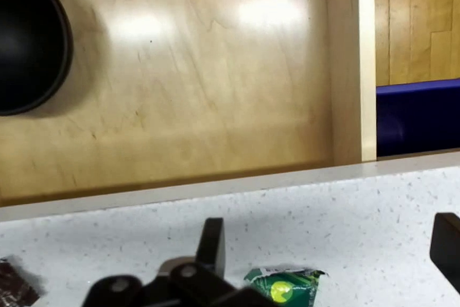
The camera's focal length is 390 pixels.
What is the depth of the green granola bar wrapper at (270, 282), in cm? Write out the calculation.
Real size ≈ 4.7 cm
Edge pixels: (246, 275), (315, 296)
Size in the image = √((315 - 246)² + (296 - 275)²) = 72 px
Distance = focal length × real size / size in the image = 390 × 4.7 / 72 = 25.5 cm
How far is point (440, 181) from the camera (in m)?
0.26
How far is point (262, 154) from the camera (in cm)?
40.1
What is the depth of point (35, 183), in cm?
39.2
